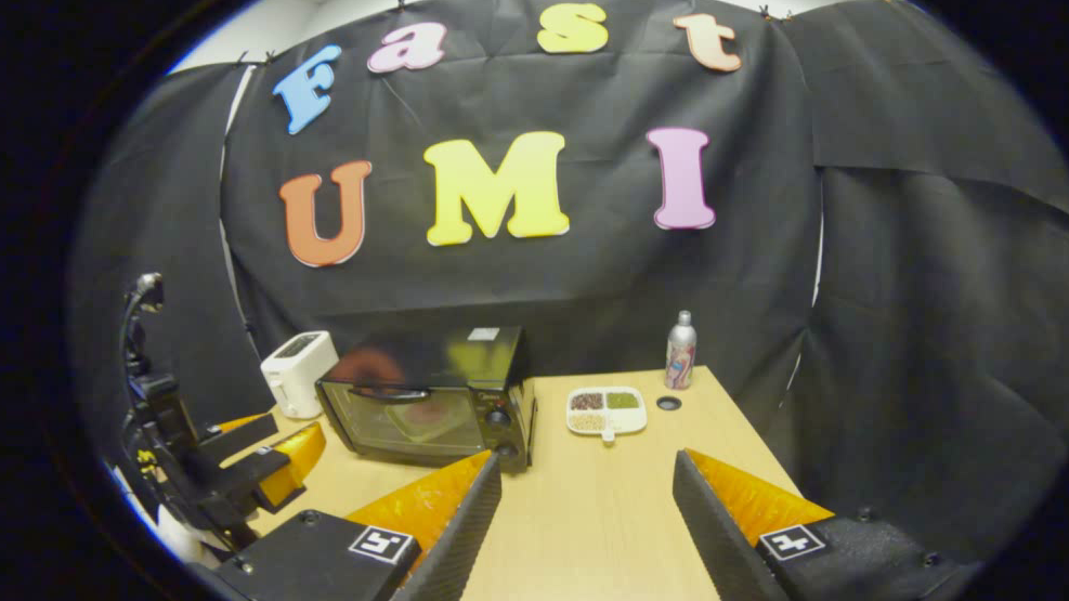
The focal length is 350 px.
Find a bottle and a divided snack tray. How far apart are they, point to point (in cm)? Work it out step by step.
Bottle: at (681, 334), depth ≈ 71.1 cm
Divided snack tray: at (600, 406), depth ≈ 68.0 cm
Difference in the image plane ≈ 23.8 cm
Depth difference = 71.1 − 68.0 = 3.1 cm
Distance = √(difference in the image plane² + depth difference²) = √(23.8² + 3.1²) = 24.0 cm
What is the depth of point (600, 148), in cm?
76.4
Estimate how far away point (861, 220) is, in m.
0.651
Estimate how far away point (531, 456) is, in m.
0.540
